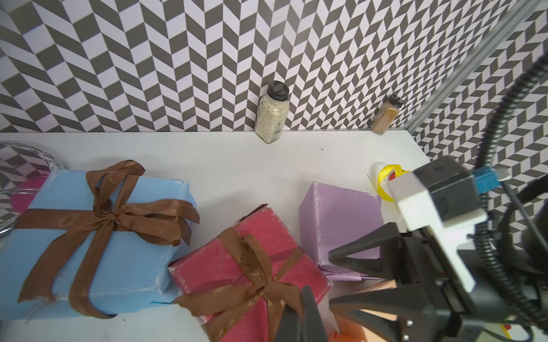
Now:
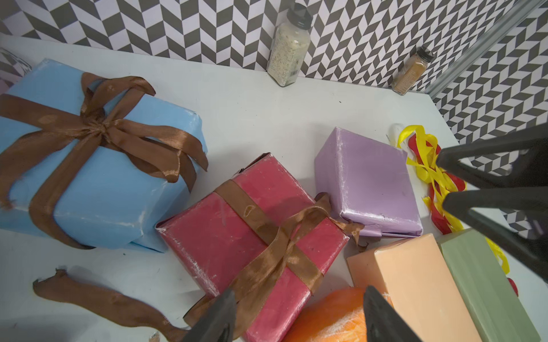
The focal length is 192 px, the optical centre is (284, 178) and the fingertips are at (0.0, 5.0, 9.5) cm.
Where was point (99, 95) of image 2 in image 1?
[104, 189]
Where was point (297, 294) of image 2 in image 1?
out of view
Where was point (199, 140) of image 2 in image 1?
[190, 202]
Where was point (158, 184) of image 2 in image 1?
[165, 250]
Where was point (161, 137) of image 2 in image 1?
[160, 210]
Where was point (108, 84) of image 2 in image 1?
[109, 178]
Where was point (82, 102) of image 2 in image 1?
[93, 200]
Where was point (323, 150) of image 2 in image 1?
[305, 202]
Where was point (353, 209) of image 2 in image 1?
[328, 260]
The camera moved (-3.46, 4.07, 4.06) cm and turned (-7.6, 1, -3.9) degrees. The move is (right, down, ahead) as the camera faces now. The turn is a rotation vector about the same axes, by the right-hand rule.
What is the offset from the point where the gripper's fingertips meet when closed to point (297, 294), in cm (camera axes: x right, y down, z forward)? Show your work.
In image 1: out of view, so can't triangulate
Depth ≈ 18.3 cm
Right of the camera ≈ 1.2 cm
Down from the camera ≈ 10.4 cm
From the fingertips = (right, down, depth) - fingertips = (1.2, 10.4, 18.3) - (0.0, 5.0, 9.5) = (1.2, 5.4, 8.8) cm
Between the fingers? no
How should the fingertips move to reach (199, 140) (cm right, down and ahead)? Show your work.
In image 1: (190, 202)
Lens distortion: small, but non-square pixels can throw off triangulation
Depth ≈ 22.8 cm
Right of the camera ≈ -10.1 cm
Down from the camera ≈ -4.2 cm
From the fingertips = (right, down, depth) - fingertips = (-10.1, -4.2, 22.8) - (0.0, 5.0, 9.5) = (-10.1, -9.2, 13.3) cm
Between the fingers? no
